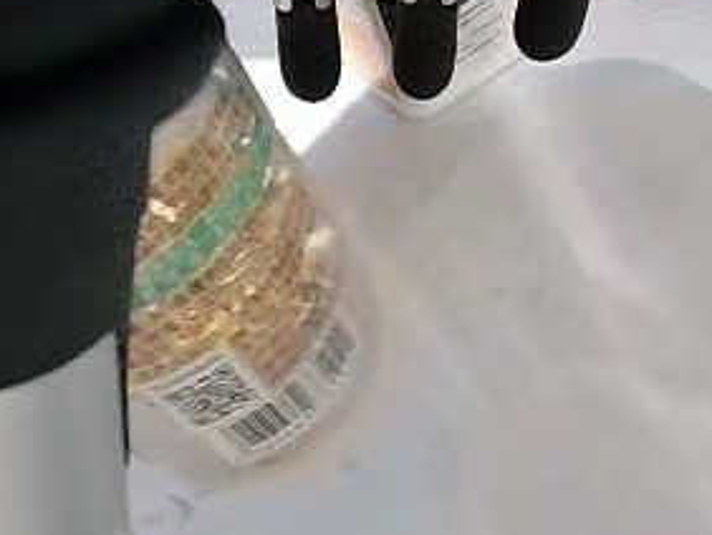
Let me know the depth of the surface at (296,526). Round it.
around 5 in
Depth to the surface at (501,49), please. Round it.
around 6 in
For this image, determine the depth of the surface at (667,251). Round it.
around 5 in
